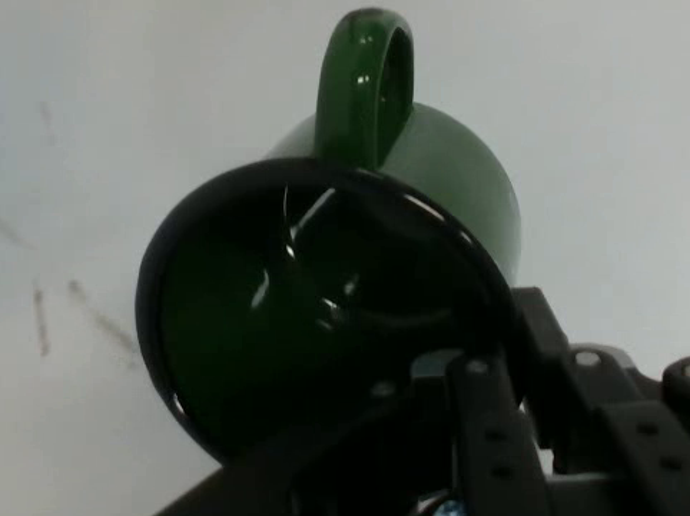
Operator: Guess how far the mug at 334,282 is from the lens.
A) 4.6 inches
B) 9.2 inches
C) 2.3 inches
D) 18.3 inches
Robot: B
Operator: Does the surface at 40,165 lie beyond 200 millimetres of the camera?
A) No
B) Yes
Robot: B
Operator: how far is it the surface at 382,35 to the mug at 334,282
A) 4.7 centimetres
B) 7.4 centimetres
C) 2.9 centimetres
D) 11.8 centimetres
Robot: B
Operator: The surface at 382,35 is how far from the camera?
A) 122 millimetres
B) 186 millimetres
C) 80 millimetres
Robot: B
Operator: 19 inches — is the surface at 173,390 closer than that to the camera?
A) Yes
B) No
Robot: A
